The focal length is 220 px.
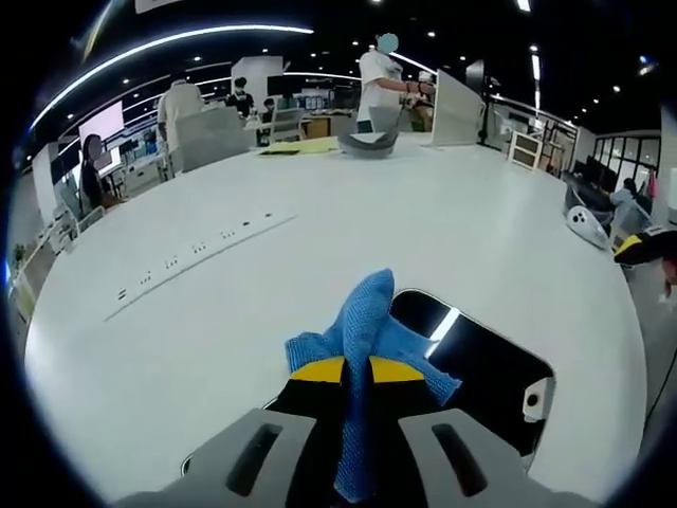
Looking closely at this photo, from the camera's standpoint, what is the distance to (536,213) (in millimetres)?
352

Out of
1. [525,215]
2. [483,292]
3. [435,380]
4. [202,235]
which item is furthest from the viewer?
[525,215]

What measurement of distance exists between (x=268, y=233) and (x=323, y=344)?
7.14 inches

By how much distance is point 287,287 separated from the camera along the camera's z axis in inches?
7.44

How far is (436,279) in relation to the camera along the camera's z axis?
0.648 feet

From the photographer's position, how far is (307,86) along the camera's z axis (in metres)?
4.494

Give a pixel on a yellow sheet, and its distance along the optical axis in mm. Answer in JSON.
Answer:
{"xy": [291, 148], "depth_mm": 653}

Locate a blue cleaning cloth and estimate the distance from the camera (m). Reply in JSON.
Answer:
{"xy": [365, 339], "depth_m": 0.119}

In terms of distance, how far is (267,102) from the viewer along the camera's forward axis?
361.1 centimetres

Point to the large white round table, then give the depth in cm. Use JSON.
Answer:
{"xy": [349, 212], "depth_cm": 30.0}

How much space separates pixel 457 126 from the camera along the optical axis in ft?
2.956

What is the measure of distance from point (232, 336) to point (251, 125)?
12.147ft

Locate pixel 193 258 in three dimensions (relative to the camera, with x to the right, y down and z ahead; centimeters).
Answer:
(-18.6, 0.0, 21.7)

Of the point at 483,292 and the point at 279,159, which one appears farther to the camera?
the point at 279,159

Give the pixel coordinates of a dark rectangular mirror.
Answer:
(481, 365)

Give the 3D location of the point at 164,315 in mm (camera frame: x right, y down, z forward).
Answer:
(-174, 53, 151)

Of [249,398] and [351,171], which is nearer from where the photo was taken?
[249,398]

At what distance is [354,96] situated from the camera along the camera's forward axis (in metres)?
4.722

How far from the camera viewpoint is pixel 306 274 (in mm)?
202

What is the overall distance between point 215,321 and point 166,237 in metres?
0.217

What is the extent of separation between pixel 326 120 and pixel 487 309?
483.6 centimetres
